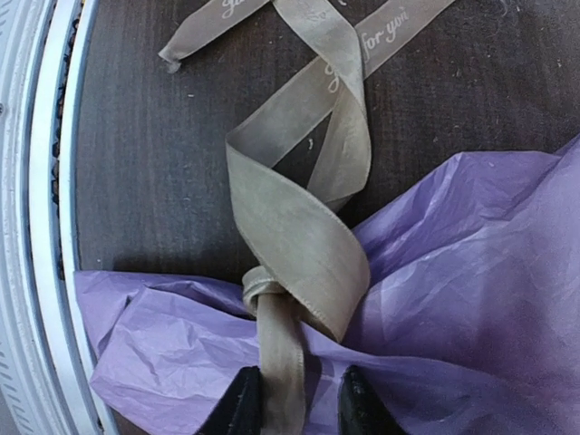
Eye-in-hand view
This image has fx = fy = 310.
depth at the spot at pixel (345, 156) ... 0.144 m.
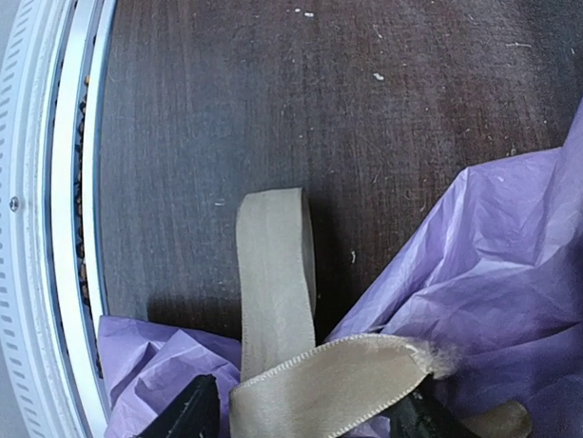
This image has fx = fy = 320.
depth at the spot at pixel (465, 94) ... 0.134 m.
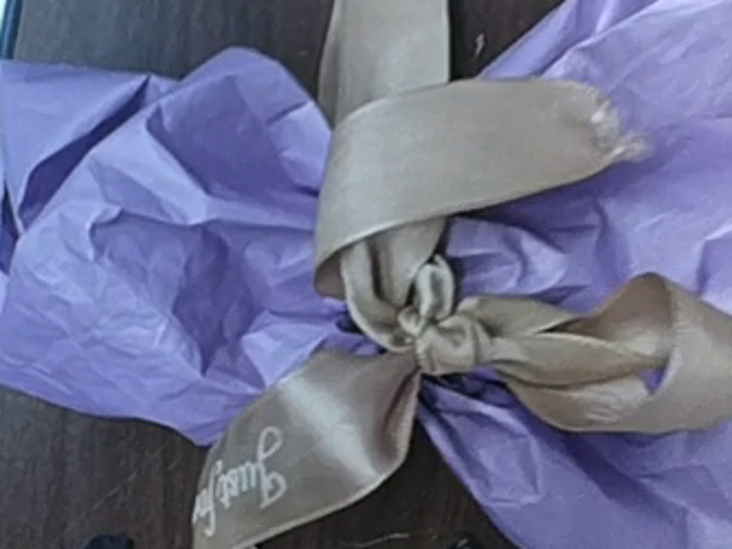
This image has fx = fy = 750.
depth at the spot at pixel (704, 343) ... 0.131 m.
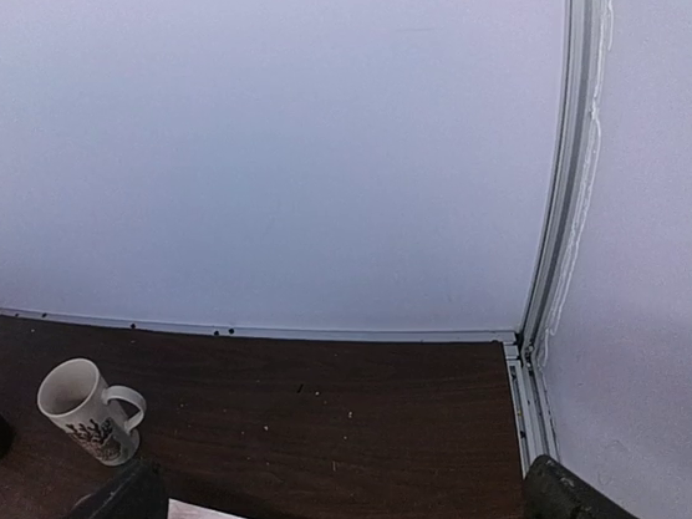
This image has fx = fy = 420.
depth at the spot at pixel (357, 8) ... 0.399 m.
